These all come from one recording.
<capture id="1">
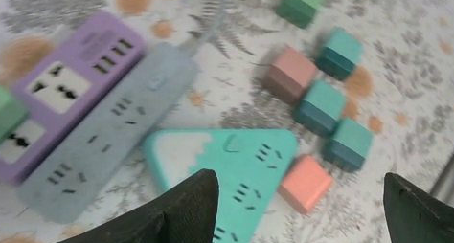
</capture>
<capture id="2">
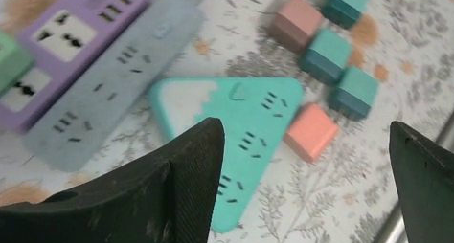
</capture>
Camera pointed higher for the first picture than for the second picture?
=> yes
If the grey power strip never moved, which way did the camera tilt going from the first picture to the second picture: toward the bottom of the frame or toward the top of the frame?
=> toward the bottom of the frame
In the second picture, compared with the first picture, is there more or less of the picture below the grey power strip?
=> more
